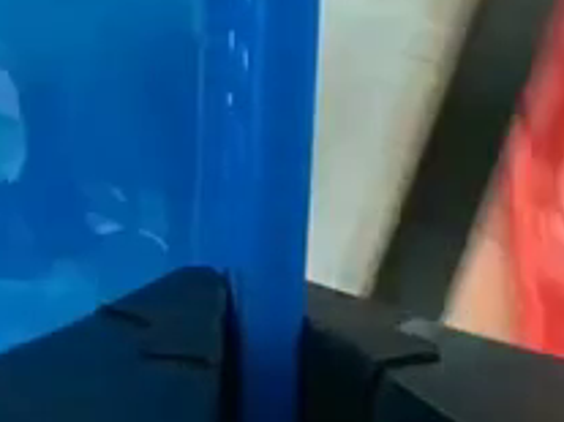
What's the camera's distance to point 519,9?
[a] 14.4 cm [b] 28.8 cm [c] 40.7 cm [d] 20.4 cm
b
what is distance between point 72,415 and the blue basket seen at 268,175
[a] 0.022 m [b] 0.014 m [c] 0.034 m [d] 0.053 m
c
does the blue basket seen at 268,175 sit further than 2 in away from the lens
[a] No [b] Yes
b
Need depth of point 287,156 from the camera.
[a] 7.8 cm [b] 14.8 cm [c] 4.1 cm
a
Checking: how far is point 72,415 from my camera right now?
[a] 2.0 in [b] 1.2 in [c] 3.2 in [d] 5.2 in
a
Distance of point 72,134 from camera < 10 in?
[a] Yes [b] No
a
